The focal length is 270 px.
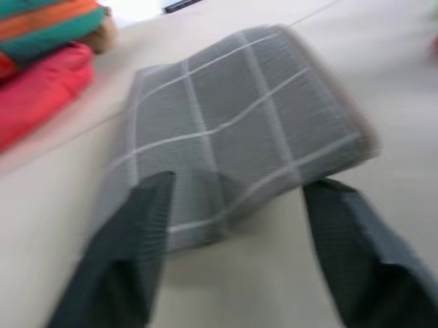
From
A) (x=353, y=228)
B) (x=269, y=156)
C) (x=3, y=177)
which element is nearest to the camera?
(x=353, y=228)

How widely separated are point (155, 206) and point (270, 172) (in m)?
0.044

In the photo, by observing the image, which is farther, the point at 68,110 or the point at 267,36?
the point at 68,110

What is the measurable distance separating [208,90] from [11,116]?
0.222 meters

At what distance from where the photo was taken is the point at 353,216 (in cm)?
6.8

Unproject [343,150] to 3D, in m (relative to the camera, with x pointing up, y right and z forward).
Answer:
(0.005, 0.040, 0.085)

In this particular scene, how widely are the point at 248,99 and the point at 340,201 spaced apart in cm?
7.7

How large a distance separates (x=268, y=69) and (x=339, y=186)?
80mm

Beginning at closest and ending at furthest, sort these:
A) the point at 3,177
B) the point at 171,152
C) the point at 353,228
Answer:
the point at 353,228 → the point at 171,152 → the point at 3,177

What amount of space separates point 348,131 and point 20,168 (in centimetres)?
26.1

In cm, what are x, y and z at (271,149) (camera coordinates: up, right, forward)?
(0.6, 2.0, 10.5)

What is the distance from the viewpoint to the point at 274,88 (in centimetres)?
12.6

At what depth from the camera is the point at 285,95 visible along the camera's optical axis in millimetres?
119

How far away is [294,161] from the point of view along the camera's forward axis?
94mm

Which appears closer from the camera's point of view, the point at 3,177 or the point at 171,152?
the point at 171,152

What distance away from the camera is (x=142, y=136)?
15.9cm

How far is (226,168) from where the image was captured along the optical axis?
0.121 m

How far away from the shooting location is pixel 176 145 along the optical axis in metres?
0.147

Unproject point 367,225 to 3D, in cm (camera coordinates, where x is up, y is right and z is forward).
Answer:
(-1.5, 3.6, 6.5)

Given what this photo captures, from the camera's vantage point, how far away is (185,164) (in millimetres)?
137

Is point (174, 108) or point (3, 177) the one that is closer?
point (174, 108)

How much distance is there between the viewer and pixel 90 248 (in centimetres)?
6.5

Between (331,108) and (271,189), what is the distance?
0.036m
